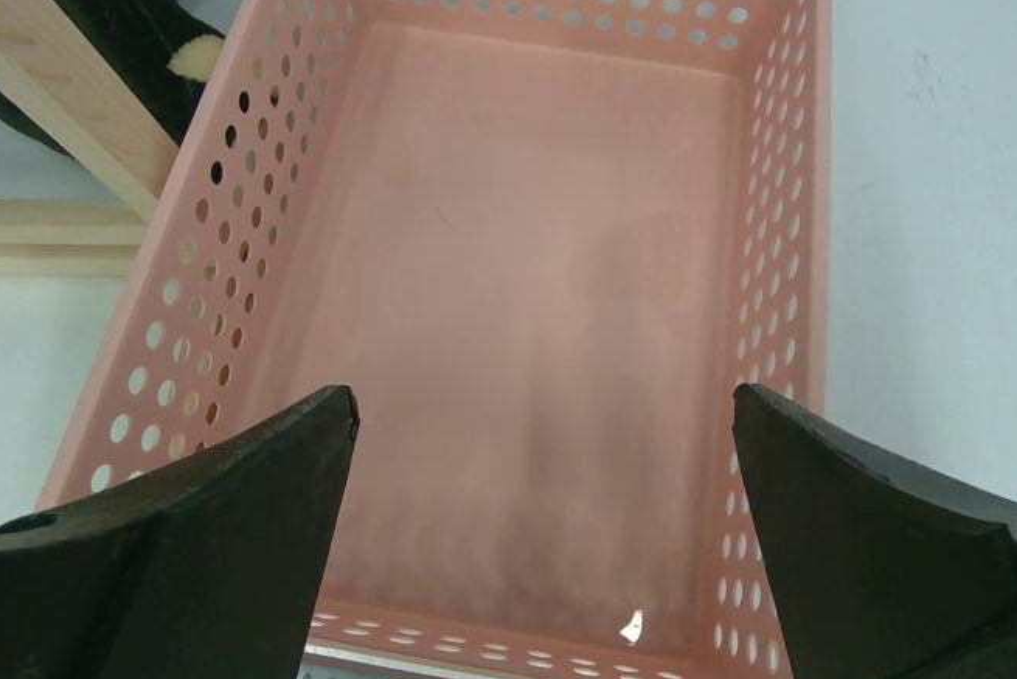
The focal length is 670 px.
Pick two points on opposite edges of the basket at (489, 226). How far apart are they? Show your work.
True size ≈ 20.9 cm
Opposite edges: (120, 307), (824, 320)
Size in pixels = √((824 − 120)² + (320 − 307)²) = 704 px
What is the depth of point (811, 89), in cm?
23.6
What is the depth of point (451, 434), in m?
0.268
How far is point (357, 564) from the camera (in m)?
0.250
